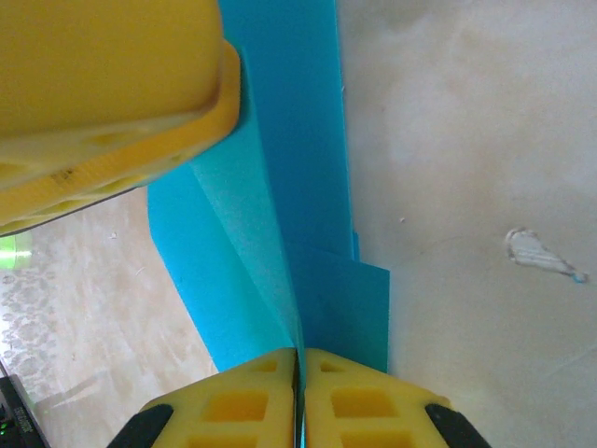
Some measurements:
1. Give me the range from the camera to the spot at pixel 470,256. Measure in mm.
70
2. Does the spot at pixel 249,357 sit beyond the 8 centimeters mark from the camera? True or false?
true
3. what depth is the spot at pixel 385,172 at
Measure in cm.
8.1
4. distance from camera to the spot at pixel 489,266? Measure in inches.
2.7
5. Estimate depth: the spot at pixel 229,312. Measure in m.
0.118
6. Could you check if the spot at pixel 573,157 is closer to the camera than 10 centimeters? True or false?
true
